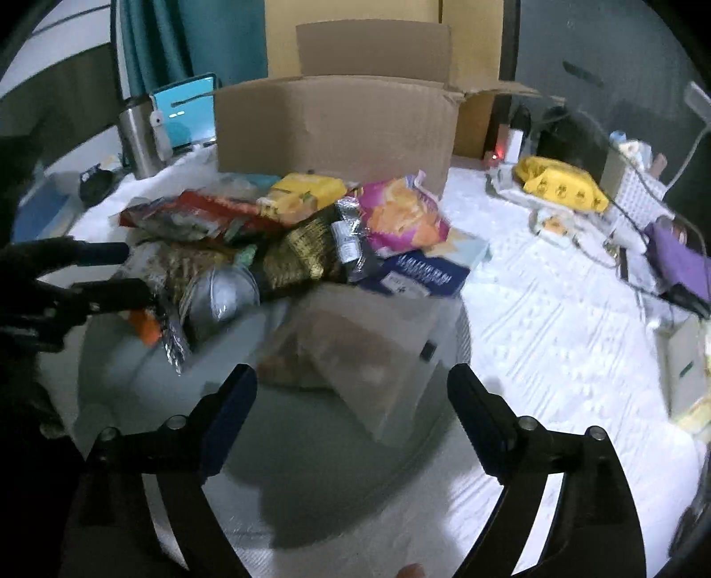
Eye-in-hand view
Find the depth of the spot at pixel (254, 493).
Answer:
98 mm
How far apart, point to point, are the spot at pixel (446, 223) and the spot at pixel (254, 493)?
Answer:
194 mm
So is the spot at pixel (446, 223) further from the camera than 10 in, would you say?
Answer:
No
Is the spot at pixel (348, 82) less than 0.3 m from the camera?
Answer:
Yes
